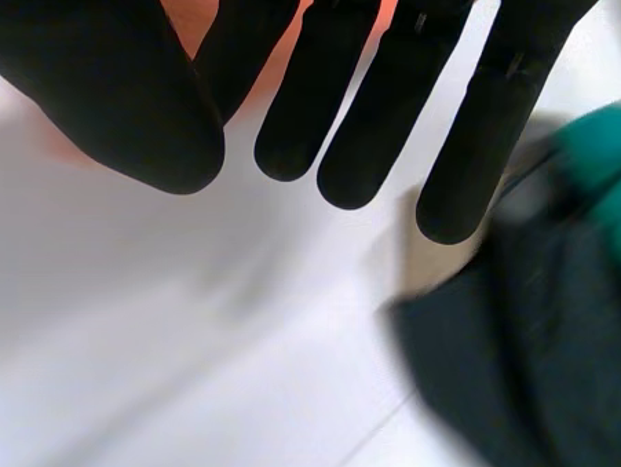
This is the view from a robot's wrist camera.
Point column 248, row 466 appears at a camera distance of 25.3 cm.
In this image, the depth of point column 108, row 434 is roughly 21.8 cm.
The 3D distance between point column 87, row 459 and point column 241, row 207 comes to 12.5 cm.
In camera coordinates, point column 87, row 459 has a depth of 21.3 cm.
